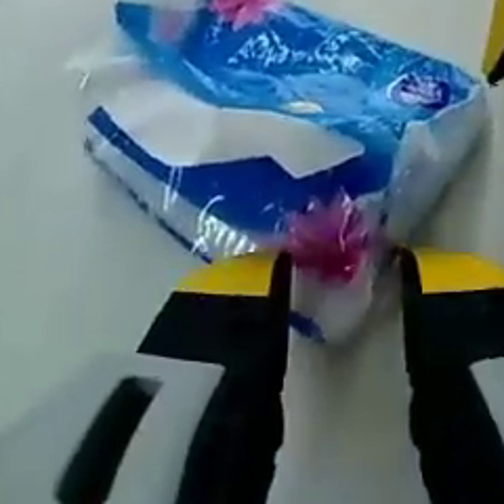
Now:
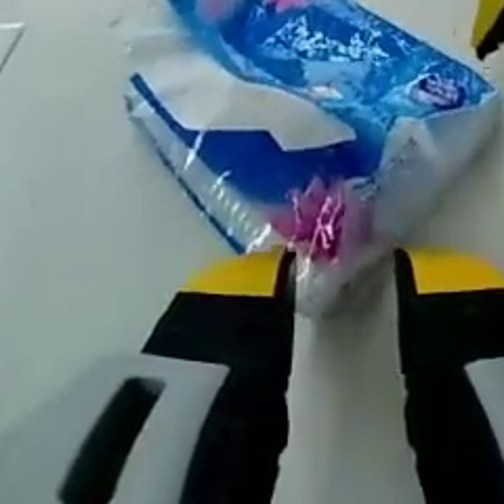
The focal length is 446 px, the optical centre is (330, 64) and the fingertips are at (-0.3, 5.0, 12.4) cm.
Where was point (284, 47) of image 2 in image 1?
[248, 65]
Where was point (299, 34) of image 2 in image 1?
[262, 50]
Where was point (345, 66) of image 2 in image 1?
[318, 77]
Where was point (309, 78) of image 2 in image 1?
[283, 94]
